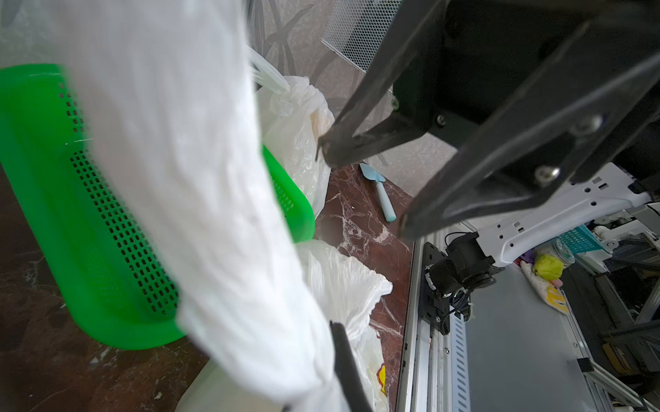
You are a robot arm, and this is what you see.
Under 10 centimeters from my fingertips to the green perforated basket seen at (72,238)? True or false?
false
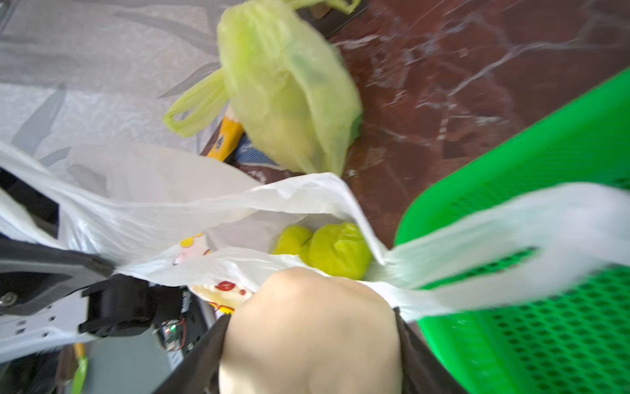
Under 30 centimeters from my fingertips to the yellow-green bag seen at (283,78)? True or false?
true
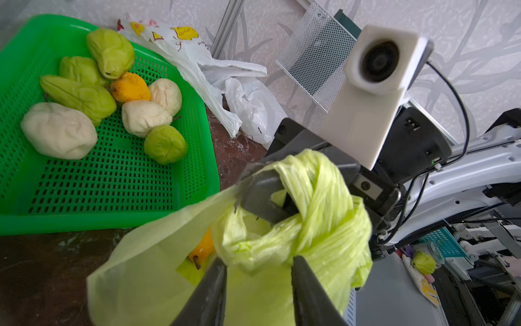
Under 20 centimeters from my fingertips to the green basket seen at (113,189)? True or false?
false
